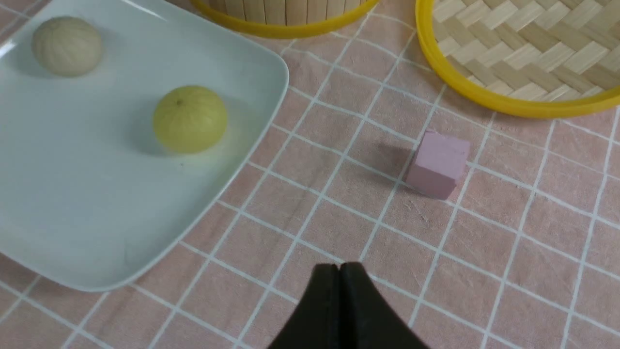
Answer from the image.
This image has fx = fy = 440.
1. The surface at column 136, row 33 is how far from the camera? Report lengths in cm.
I'd estimate 39.5 cm.
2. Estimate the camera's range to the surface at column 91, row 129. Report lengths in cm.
It's roughly 35.1 cm from the lens.
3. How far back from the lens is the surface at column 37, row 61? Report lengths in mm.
The camera is 356 mm from the surface at column 37, row 61.
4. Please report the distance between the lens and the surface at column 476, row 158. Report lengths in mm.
The surface at column 476, row 158 sits about 358 mm away.
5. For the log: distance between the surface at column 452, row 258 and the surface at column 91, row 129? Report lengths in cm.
It's about 29.5 cm.
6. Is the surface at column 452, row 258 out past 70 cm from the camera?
no
